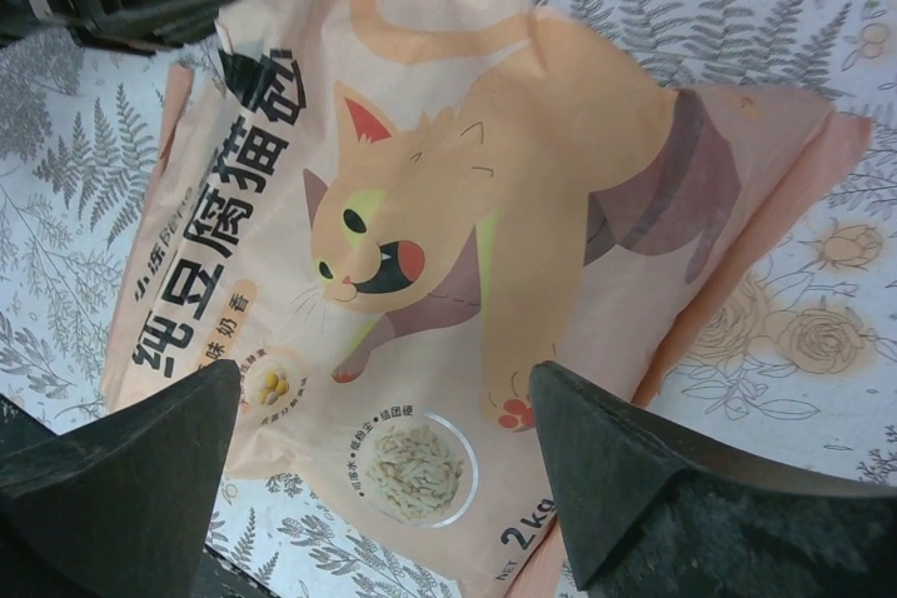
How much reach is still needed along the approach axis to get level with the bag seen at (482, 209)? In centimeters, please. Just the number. 7.8
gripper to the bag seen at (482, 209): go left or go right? right
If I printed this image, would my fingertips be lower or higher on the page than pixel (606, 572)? higher
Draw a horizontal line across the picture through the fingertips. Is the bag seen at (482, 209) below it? no
